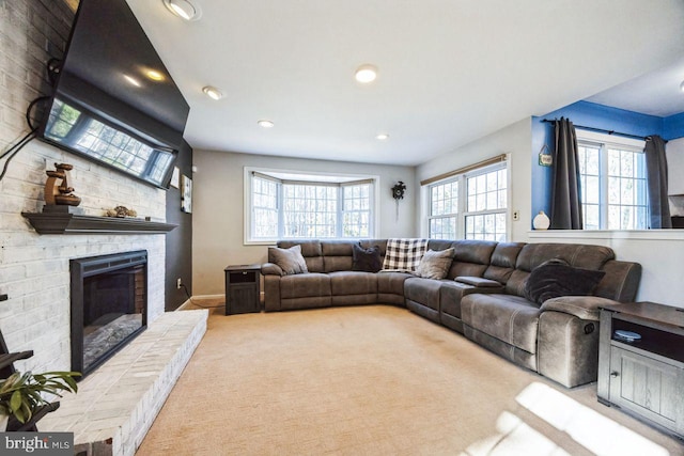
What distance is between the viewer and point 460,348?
7.89 ft

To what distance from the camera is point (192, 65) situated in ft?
6.89

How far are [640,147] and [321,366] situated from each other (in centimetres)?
465

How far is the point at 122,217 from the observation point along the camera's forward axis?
1.87m

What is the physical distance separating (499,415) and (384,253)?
3.18 meters

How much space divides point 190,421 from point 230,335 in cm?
129

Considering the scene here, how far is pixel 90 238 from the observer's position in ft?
5.27

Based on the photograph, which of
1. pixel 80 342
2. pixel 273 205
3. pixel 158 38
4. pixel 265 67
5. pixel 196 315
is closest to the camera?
pixel 80 342

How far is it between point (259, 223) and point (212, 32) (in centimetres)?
324

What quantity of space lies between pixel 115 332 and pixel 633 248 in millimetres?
3968

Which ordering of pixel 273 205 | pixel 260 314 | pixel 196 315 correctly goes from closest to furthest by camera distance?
pixel 196 315 → pixel 260 314 → pixel 273 205

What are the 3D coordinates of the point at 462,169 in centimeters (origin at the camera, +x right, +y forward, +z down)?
(186, 411, -91)

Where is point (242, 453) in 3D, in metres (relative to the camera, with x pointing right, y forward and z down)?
(-0.47, 1.26, 1.07)

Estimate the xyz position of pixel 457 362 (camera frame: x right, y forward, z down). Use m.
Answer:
(0.94, 2.14, 1.09)

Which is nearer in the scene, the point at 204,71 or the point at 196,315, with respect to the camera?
the point at 204,71

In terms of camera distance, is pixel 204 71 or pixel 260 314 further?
pixel 260 314

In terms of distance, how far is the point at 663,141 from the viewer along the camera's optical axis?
133 inches

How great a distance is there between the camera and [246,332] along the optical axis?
282 centimetres

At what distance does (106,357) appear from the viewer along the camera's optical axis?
1683 mm

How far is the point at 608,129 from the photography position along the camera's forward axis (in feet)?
10.6

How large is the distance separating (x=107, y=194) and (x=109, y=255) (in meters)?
0.42

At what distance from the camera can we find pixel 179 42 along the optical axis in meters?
1.84

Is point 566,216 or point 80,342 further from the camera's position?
point 566,216
